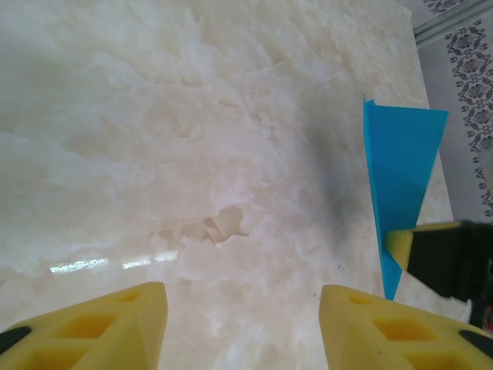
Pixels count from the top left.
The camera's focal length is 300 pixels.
**Quick one: lateral offset from the jaws to the plane located at (400, 162)?
a: right: 14.2 cm
b: left: 14.2 cm**
a

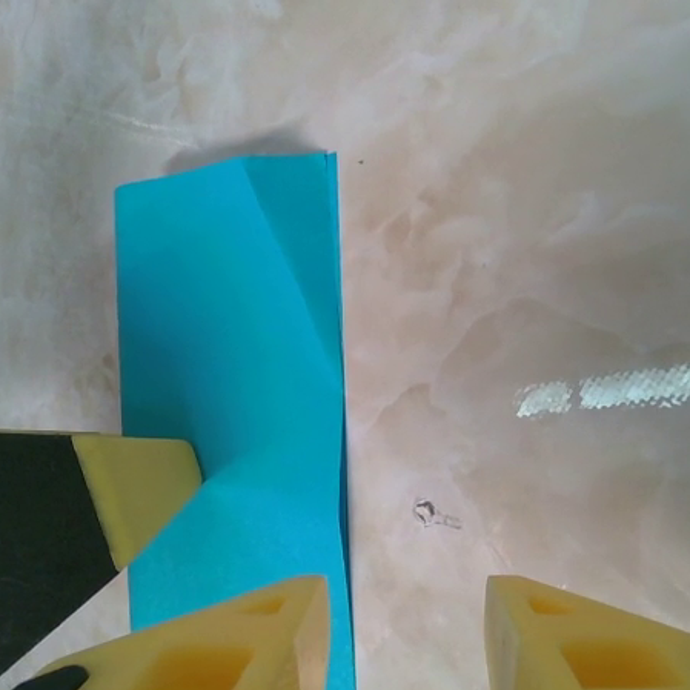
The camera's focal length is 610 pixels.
**Quick one: lateral offset from the jaws to the small chip located at (427, 512)?**
right: 0.5 cm

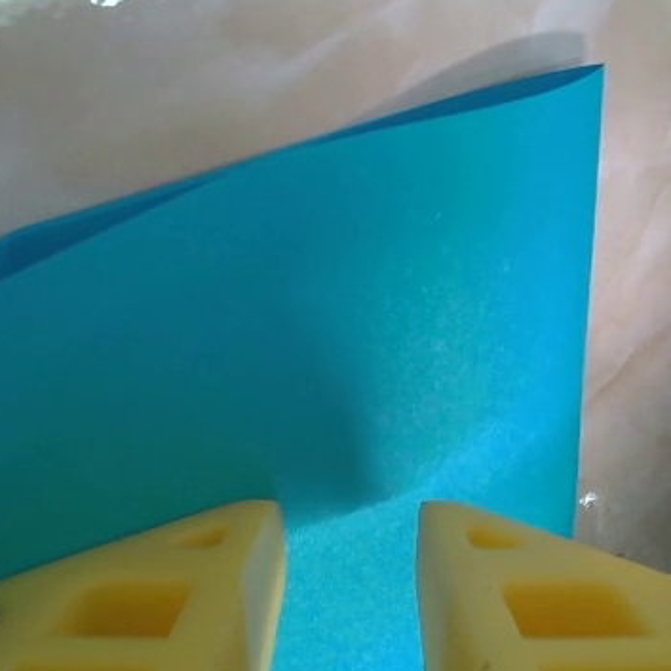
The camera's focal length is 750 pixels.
**Quick one: lateral offset from the jaws to the flat sheet located at (316, 293)?**
left: 0.3 cm

